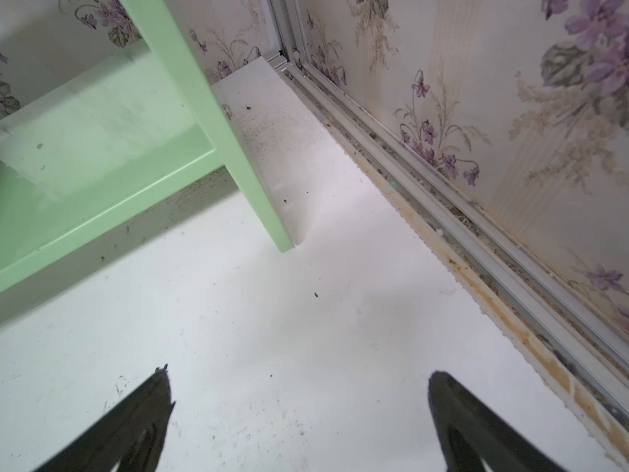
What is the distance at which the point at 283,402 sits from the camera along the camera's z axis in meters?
0.186

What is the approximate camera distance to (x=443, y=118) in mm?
262

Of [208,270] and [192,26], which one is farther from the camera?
[192,26]

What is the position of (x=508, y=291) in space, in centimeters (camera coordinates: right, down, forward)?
(15.0, 4.0, 22.0)

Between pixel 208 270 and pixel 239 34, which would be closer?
pixel 208 270

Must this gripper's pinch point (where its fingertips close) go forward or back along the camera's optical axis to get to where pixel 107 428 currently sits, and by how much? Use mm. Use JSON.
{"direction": "back", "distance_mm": 32}

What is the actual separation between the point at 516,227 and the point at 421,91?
0.484 feet

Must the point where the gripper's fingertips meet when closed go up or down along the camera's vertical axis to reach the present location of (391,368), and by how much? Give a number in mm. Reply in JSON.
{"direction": "down", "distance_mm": 34}

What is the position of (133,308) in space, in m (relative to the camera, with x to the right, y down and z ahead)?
(-0.176, 0.066, 0.243)

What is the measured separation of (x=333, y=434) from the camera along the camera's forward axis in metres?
0.173

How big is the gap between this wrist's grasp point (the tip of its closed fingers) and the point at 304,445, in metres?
0.109

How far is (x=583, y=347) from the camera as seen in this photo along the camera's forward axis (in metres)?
0.196

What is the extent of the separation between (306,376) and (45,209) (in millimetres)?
193

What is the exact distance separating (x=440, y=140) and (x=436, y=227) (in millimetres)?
88

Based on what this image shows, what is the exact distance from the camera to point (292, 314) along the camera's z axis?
21.4 cm

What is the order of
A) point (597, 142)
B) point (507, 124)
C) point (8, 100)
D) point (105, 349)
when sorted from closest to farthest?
point (597, 142), point (507, 124), point (105, 349), point (8, 100)

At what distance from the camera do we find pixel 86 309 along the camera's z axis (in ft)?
0.832

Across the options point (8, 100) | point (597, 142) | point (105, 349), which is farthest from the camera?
point (8, 100)

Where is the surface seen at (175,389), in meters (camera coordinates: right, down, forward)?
(-0.111, 0.114, 0.203)

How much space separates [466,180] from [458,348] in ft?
0.528

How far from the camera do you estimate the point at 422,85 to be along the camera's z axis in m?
0.267

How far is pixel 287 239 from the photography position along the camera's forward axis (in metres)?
0.227

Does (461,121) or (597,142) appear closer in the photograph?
(597,142)

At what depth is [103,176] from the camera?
150 millimetres

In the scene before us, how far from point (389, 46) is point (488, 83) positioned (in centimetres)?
12.0

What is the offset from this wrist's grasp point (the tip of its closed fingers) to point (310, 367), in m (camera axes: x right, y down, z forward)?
(0.003, 0.039, 0.099)

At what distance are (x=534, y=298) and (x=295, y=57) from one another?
0.439 metres
